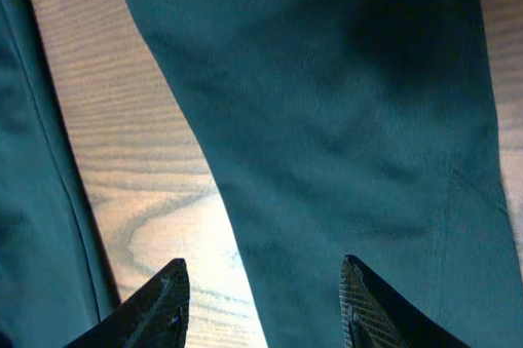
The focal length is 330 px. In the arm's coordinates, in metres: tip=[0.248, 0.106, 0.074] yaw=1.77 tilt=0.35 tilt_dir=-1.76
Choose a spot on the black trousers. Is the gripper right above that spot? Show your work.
Black trousers: at (325, 70)
Going straight down, the gripper lands at: (315, 185)
Offset right in the picture ≈ 0.002 m
Offset up in the picture ≈ 0.057 m
Picture right, in the arm's axes = (cos(yaw), sin(yaw)) = (cos(1.77), sin(1.77)) = (-0.198, 0.980)
Picture up, in the arm's axes = (-sin(yaw), cos(yaw)) = (-0.980, -0.198)
Move = offset right * picture right + offset up * picture up = 0.002 * (-0.198, 0.980) + 0.057 * (-0.980, -0.198) = (-0.056, -0.009) m
Target = tip + move = (0.248, 0.106) + (-0.056, -0.009) = (0.192, 0.097) m
Distance to move = sqrt((-0.056)^2 + (-0.009)^2) = 0.057 m
Lined up (within 0.02 m)? 0.057 >= 0.02, so no
